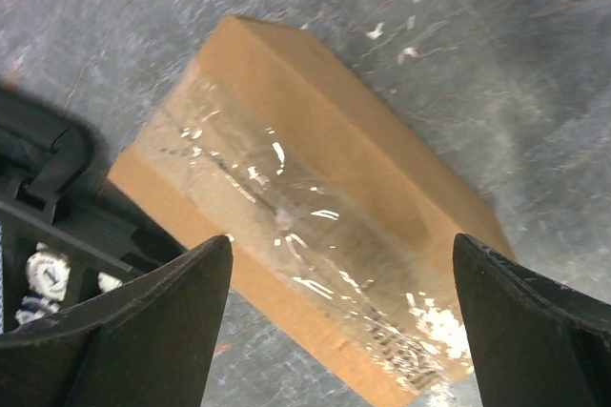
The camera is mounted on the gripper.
(1) gripper axis vs the box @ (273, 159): inside 0.47 in? Return a boolean.
Solution: False
(2) how far away is the box from the camera in this shot
Use inches. Leave out the unit.
Solution: 6.8
